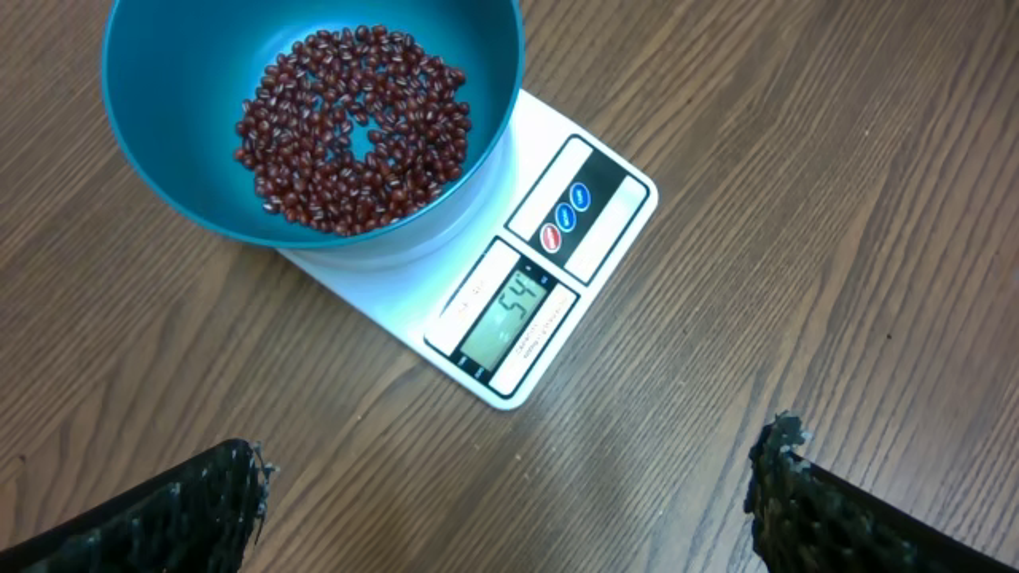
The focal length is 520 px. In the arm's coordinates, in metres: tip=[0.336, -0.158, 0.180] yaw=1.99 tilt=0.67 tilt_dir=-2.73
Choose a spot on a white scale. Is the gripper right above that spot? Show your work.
White scale: at (480, 280)
Going straight down, the gripper lands at: (506, 423)
Error right in the image ≈ -0.015 m
Error up in the image ≈ 0.074 m
Image right, in the arm's axes = (cos(yaw), sin(yaw)) = (cos(1.99), sin(1.99)) = (-0.407, 0.913)
Image up, in the arm's axes = (-sin(yaw), cos(yaw)) = (-0.913, -0.407)
Move = error right · image right + error up · image up = -0.015 · (-0.407, 0.913) + 0.074 · (-0.913, -0.407) = (-0.061, -0.044) m
New position = tip + move = (0.336, -0.158) + (-0.061, -0.044) = (0.275, -0.202) m
Distance to move = √((-0.061)² + (-0.044)²) = 0.075 m
Lined up (within 0.02 m)? 0.075 ≥ 0.02, so no
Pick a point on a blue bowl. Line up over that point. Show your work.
Blue bowl: at (188, 48)
Going straight down, the gripper lands at: (506, 423)
Error right in the image ≈ -0.149 m
Error up in the image ≈ 0.169 m
Image right, in the arm's axes = (cos(yaw), sin(yaw)) = (cos(1.99), sin(1.99)) = (-0.407, 0.913)
Image up, in the arm's axes = (-sin(yaw), cos(yaw)) = (-0.913, -0.407)
Move = error right · image right + error up · image up = -0.149 · (-0.407, 0.913) + 0.169 · (-0.913, -0.407) = (-0.094, -0.205) m
New position = tip + move = (0.336, -0.158) + (-0.094, -0.205) = (0.242, -0.363) m
Distance to move = √((-0.094)² + (-0.205)²) = 0.226 m
Already lined up (within 0.02 m)? 0.226 ≥ 0.02, so no
